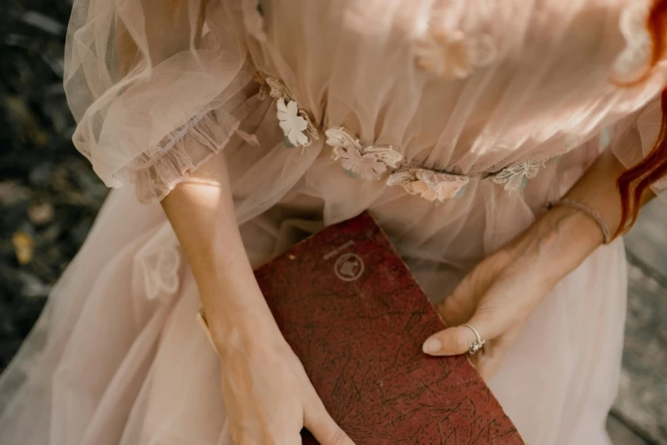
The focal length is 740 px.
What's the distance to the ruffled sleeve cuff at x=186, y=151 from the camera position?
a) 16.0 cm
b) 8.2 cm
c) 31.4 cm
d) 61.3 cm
d)
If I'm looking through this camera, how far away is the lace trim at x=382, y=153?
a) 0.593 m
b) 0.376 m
a)
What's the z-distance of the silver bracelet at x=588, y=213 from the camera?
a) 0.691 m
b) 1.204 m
a)
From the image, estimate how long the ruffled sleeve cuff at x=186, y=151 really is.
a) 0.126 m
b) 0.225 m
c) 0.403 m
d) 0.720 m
a)
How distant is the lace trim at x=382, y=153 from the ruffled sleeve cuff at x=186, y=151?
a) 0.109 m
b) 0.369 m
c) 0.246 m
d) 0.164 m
d)
